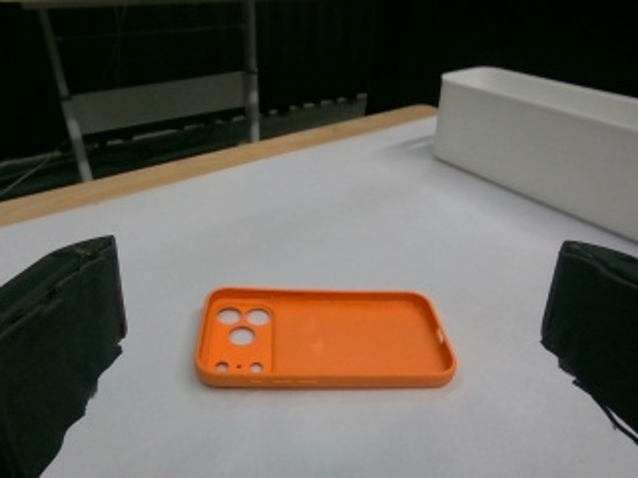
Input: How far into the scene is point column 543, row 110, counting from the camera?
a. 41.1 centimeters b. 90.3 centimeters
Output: a
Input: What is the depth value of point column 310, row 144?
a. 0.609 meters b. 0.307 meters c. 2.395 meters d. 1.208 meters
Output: a
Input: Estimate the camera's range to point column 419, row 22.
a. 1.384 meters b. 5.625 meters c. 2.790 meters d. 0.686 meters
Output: a
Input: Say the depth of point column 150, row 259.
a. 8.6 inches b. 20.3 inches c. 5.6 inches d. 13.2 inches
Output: d
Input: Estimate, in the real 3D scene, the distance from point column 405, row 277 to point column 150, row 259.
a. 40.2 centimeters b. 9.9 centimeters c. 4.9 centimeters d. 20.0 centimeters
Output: d
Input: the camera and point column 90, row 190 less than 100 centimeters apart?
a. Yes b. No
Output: a
